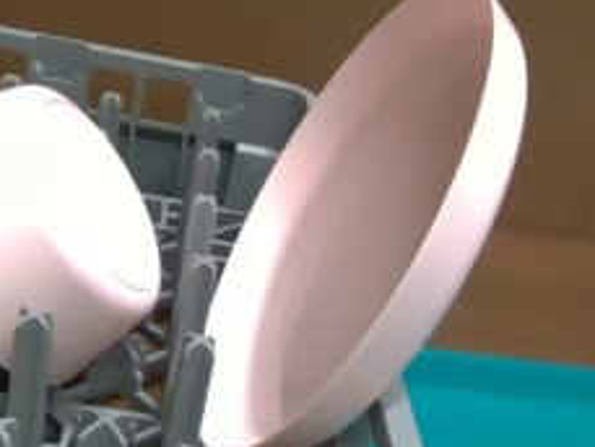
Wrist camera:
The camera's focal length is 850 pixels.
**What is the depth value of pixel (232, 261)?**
0.373 m

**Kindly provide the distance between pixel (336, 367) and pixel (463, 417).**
0.166 m

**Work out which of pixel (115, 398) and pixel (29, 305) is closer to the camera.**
pixel (29, 305)

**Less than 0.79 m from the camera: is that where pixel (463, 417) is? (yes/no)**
yes

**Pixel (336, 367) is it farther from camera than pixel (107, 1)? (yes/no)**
no

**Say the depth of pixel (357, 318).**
0.287 m

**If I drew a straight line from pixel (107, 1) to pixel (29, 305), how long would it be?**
0.332 m

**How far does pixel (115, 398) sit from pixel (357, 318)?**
0.129 m

